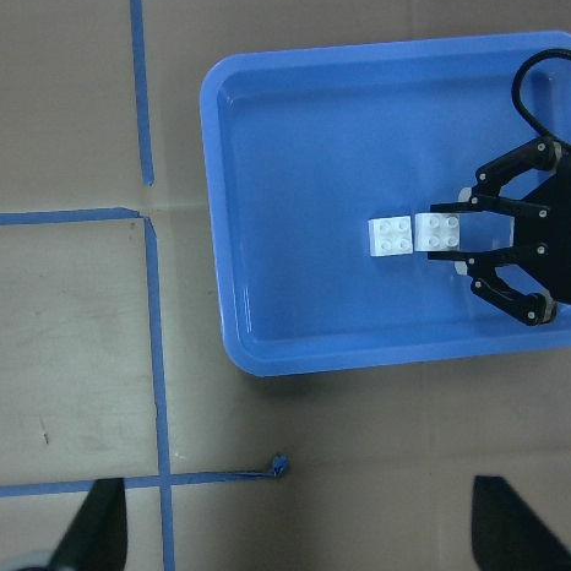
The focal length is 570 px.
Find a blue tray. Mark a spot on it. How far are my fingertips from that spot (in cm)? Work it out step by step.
Where the fingertips would meet: pixel (302, 483), depth ≈ 16.0 cm
Blue tray: pixel (326, 139), depth ≈ 49.8 cm
Ahead = object depth − fingertip depth = 49.8 − 16.0 = 33.8 cm
Right of the fingertips ≈ 4.8 cm
Down from the fingertips ≈ -18.0 cm
Total distance = √(ahead² + right² + down²) = √(33.8² + 4.8² + (-18.0)²) = 38.6 cm
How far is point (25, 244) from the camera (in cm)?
49.4
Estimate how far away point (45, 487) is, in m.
0.505
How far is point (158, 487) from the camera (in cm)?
50.9
